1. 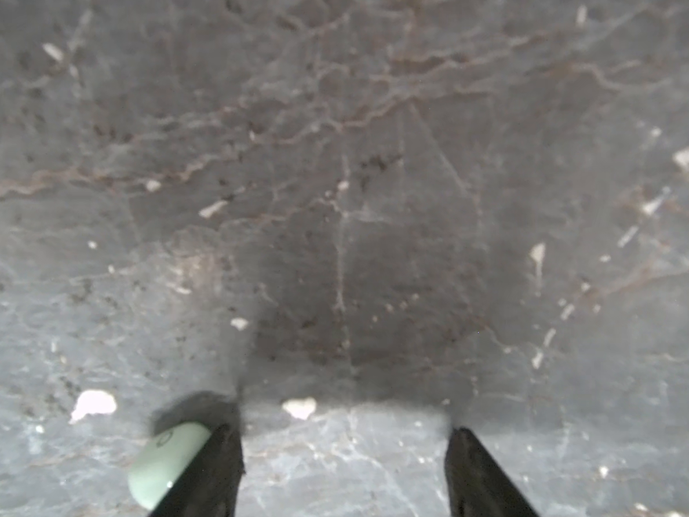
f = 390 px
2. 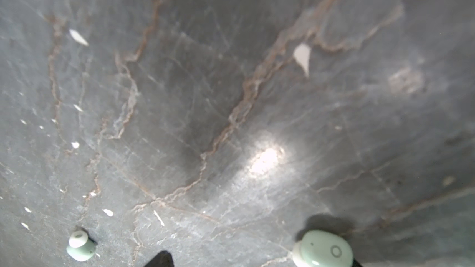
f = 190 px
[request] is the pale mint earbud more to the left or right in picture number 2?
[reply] right
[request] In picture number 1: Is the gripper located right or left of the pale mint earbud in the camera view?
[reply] right
